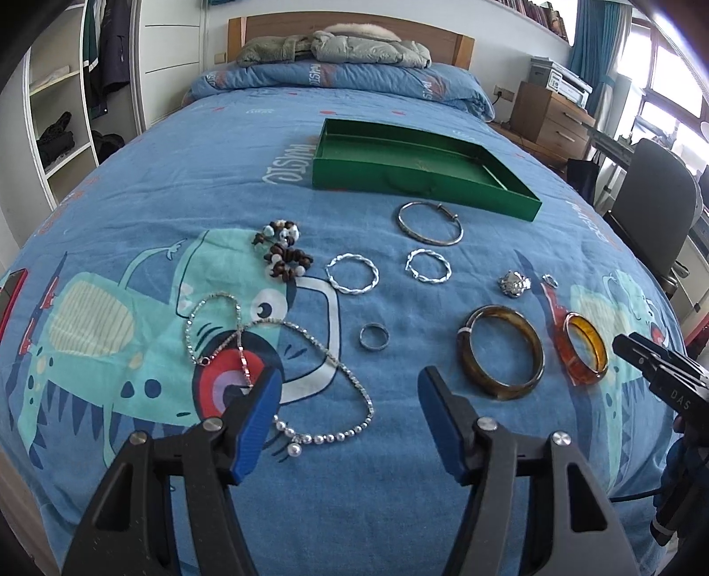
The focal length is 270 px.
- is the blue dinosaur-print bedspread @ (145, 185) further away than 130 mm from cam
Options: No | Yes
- Yes
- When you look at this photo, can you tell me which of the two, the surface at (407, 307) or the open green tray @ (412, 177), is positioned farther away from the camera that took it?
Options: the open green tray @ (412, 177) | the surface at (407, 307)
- the open green tray @ (412, 177)
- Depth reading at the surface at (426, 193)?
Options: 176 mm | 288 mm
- 288 mm
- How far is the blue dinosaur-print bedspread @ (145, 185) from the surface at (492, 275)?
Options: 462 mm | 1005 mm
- 462 mm
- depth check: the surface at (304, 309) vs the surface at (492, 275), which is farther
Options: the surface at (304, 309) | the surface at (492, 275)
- the surface at (492, 275)
